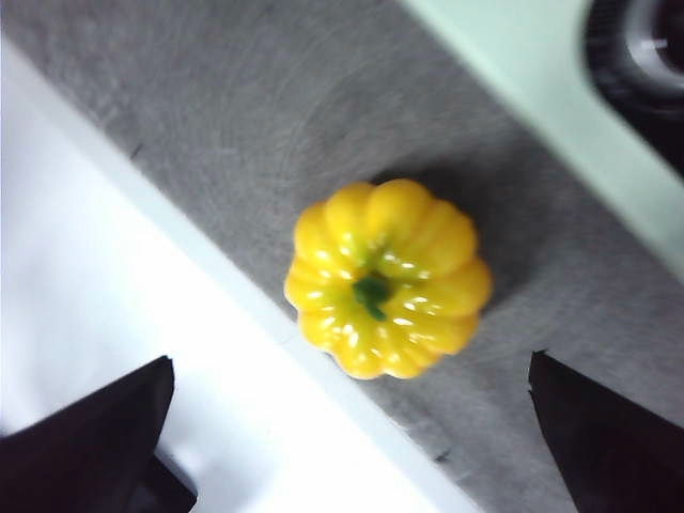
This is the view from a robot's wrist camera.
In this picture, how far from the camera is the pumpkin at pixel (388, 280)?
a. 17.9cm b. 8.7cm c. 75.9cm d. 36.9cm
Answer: a
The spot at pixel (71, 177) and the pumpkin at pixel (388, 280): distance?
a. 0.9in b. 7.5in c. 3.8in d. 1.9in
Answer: b
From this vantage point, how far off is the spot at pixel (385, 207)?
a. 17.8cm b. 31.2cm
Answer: a
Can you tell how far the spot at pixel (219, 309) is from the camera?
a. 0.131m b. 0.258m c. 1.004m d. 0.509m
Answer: b
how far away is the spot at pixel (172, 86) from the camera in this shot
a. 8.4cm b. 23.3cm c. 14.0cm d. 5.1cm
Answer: b
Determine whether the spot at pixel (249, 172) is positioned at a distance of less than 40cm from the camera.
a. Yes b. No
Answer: a
